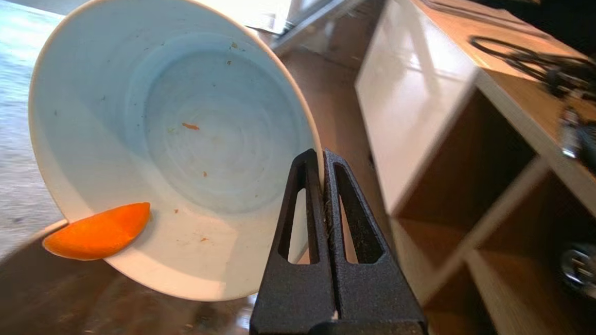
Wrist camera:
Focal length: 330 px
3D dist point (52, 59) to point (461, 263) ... 17 inches.
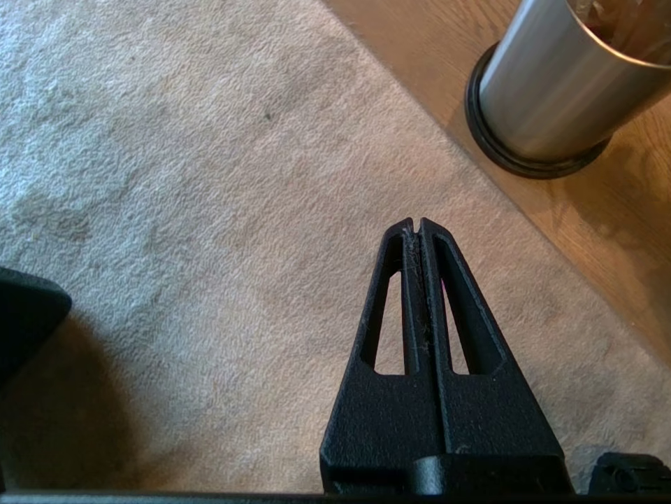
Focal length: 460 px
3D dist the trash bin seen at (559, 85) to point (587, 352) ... 15 inches.
